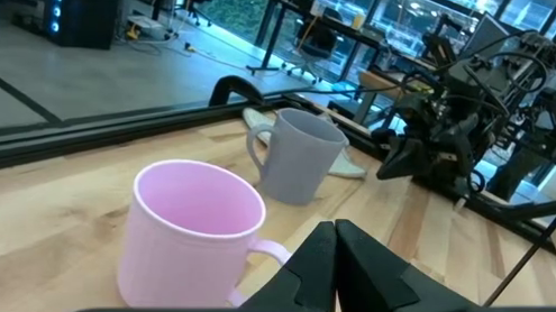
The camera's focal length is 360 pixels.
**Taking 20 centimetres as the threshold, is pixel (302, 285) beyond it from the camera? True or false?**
False.

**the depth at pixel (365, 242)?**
The depth is 8.5 centimetres.

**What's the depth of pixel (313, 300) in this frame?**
I'd say 5.9 centimetres.

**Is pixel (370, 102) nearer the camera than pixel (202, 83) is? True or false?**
True.

